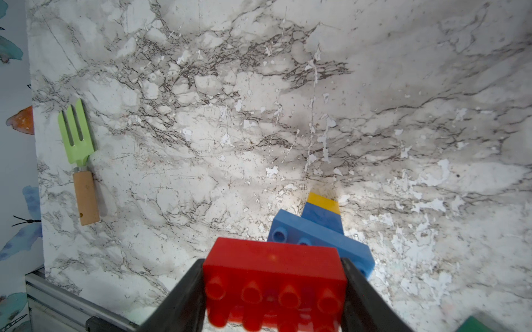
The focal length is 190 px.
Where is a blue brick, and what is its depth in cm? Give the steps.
Pixel: (292, 230)
Edge pixels: (271, 224), (374, 262)
Span in pixels = √((374 - 271)² + (262 - 224)²) = 110 px
Real span ≈ 6.4 cm
Depth = focal length · real span / span in pixels = 190 · 6.4 / 110 = 11.1 cm
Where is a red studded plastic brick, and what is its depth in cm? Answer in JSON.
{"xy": [274, 285], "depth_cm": 7.1}
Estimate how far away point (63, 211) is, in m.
0.35
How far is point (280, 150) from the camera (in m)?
0.21
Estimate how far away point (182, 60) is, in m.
0.24
